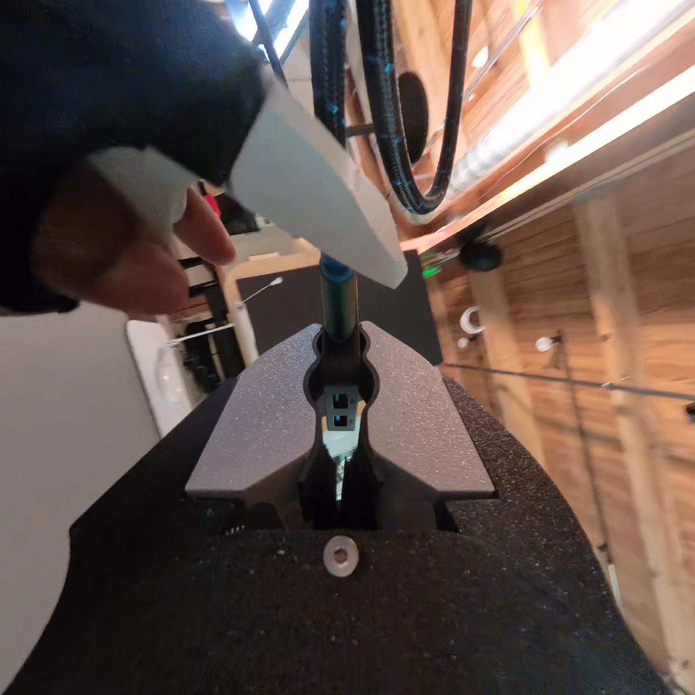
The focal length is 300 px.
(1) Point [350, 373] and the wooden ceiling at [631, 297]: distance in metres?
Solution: Roughly 2.99 m in a straight line.
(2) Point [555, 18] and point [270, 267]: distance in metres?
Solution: Roughly 2.89 m in a straight line.
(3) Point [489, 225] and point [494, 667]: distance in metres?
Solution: Roughly 2.67 m in a straight line.
